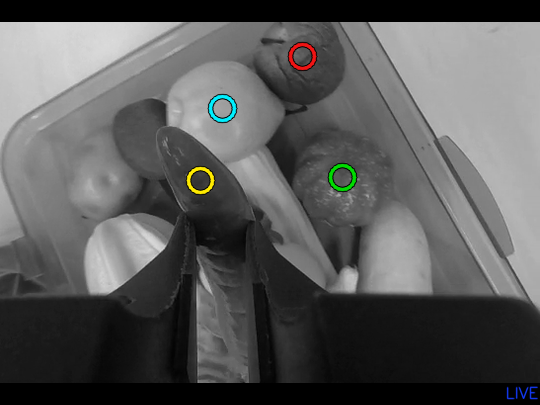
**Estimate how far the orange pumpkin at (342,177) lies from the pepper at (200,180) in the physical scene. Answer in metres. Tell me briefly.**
It's about 0.188 m.

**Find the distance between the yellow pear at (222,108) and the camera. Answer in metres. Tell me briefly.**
Looks like 0.261 m.

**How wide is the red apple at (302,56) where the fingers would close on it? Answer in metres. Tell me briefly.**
My estimate is 0.063 m.

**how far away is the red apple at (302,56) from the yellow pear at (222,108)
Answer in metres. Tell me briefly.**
About 0.069 m, straight-line.

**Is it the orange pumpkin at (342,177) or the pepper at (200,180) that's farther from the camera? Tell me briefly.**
That would be the orange pumpkin.

